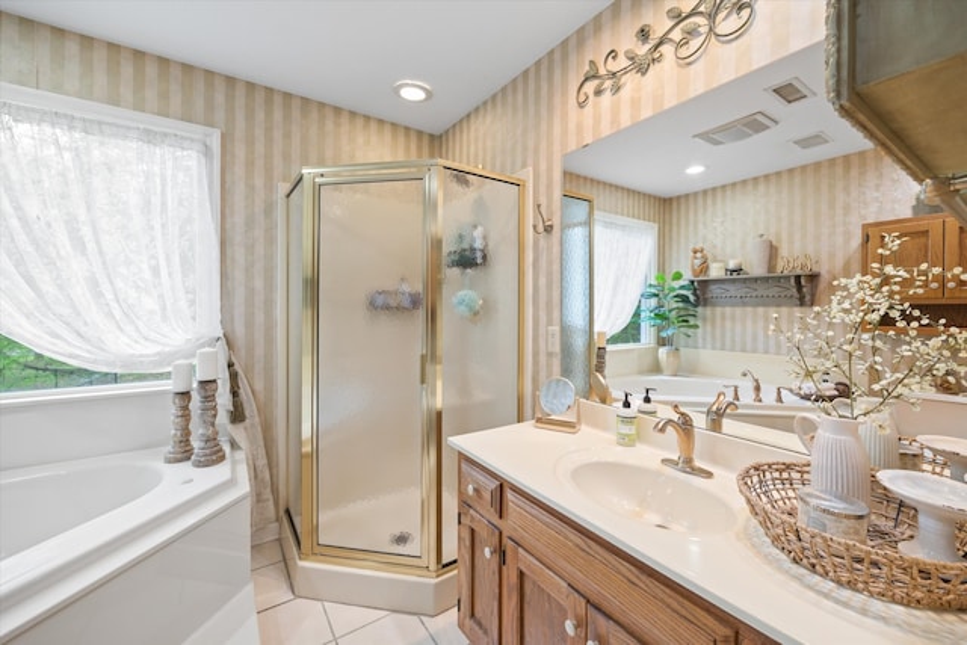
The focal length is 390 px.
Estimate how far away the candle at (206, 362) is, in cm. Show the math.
Endpoints: (206, 347), (206, 381)
Physical span ≈ 15.6 cm
Apparent span = 381 - 347 = 34 px
Distance from the camera = focal length × physical span / apparent span = 390 × 15.6 / 34 = 178.9 cm
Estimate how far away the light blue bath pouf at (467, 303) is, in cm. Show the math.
Endpoints: (451, 303), (483, 303)
Physical span ≈ 15.8 cm
Apparent span = 483 - 451 = 32 px
Distance from the camera = focal length × physical span / apparent span = 390 × 15.8 / 32 = 192.6 cm
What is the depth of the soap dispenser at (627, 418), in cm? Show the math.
Endpoints: (626, 391), (626, 446)
Physical span ≈ 19.9 cm
Apparent span = 446 - 391 = 55 px
Distance from the camera = focal length × physical span / apparent span = 390 × 19.9 / 55 = 141.1 cm
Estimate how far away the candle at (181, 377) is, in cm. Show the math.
Endpoints: (182, 361), (182, 392)
Physical span ≈ 14.3 cm
Apparent span = 392 - 361 = 31 px
Distance from the camera = focal length × physical span / apparent span = 390 × 14.3 / 31 = 179.9 cm
